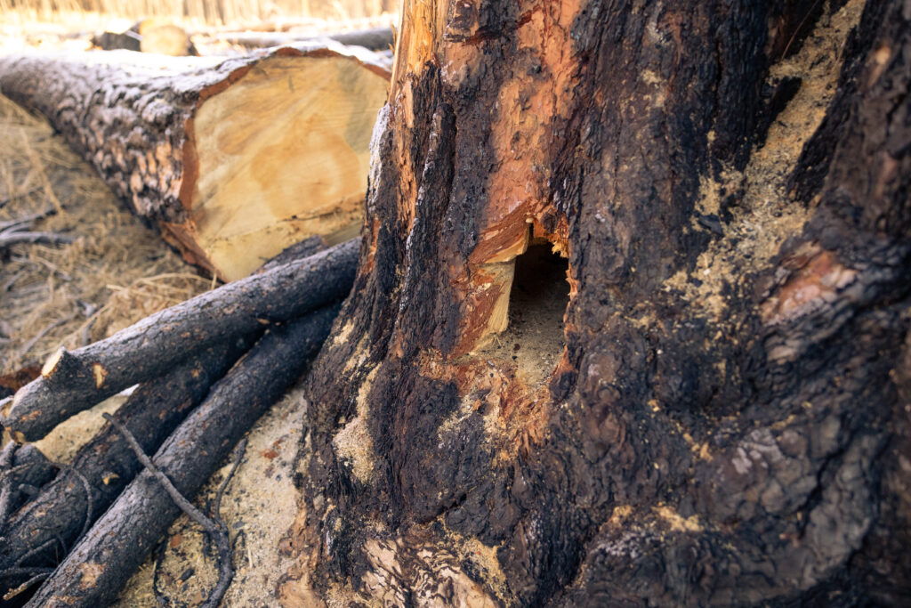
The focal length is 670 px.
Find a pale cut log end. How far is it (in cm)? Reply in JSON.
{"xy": [278, 161], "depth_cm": 117.0}
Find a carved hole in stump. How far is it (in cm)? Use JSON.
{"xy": [535, 312], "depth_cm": 83.7}
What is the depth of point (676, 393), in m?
0.61
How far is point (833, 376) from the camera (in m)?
0.56
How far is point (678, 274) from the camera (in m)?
0.62
